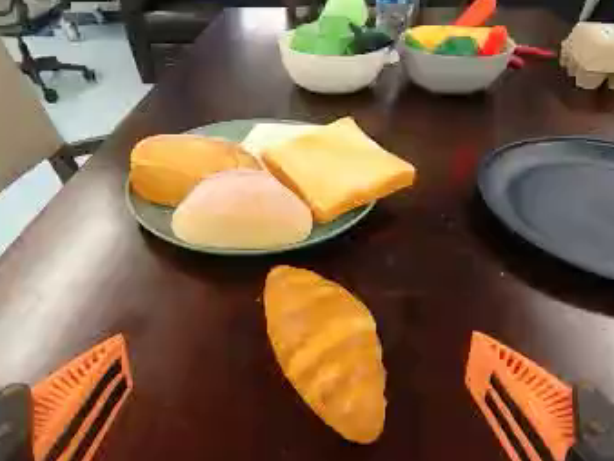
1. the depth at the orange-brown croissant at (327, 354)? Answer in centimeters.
24.6 centimeters
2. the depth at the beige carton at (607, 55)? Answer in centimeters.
65.2 centimeters
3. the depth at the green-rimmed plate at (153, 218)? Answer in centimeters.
39.7 centimeters
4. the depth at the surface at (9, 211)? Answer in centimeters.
173.7 centimeters
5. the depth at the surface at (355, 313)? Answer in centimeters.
26.7 centimeters
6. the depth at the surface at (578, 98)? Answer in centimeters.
66.1 centimeters
